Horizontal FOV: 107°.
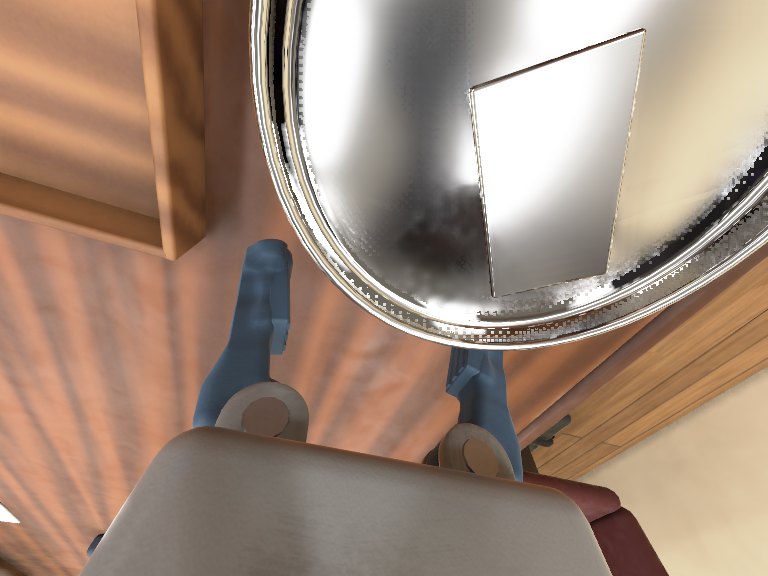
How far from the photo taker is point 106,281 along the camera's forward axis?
0.605 feet

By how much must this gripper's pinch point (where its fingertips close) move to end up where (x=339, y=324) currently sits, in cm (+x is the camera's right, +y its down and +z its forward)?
(-2.9, 2.4, 7.9)

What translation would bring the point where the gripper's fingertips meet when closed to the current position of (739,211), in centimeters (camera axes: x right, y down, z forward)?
(4.2, -1.0, -9.1)

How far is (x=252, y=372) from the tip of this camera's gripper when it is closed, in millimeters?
65

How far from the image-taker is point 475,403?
3.34 inches

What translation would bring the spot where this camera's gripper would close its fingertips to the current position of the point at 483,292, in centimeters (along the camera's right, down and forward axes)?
(1.6, -0.1, -8.4)

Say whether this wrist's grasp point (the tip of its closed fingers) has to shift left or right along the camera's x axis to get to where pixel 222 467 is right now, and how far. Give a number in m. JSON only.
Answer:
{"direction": "left", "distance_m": 0.020}

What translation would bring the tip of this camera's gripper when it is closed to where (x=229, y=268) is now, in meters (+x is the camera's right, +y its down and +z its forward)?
(-0.093, -0.013, 0.054)

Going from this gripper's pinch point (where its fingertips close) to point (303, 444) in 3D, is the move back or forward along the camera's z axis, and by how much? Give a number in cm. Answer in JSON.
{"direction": "back", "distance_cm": 7.7}

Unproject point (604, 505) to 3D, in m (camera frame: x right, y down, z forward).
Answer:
(0.829, 0.818, 1.076)

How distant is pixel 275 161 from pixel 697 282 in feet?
0.16

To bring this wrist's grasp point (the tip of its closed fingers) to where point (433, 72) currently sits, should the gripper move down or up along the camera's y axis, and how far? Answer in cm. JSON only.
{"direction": "up", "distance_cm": 2.0}

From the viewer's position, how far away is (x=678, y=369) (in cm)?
132.4

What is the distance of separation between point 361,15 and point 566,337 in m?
0.04

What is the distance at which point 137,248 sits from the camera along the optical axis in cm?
13.6

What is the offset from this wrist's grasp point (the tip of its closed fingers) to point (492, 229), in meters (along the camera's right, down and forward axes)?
(0.014, -0.008, -0.091)

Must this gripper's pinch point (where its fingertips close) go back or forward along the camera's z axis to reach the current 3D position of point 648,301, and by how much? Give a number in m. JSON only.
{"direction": "back", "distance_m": 0.086}

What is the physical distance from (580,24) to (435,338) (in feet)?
0.11

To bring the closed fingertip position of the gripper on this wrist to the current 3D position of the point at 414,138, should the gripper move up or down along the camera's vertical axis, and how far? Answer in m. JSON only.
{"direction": "up", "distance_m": 0.016}

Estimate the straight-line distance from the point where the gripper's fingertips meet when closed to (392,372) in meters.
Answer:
0.13
